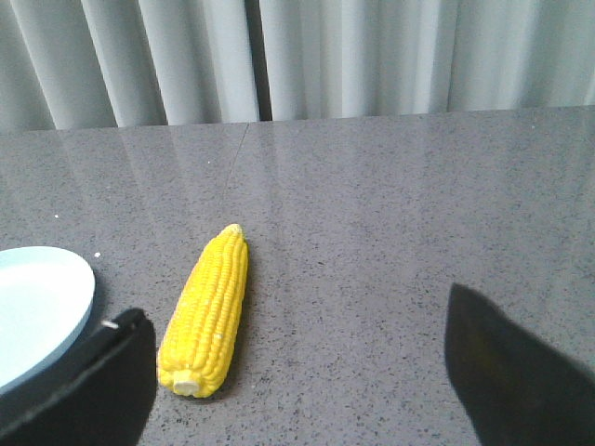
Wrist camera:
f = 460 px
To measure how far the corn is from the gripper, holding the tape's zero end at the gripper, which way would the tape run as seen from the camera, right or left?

left

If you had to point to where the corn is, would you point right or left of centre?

left

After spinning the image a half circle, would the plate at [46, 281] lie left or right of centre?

right

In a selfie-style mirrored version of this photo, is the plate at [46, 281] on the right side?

yes

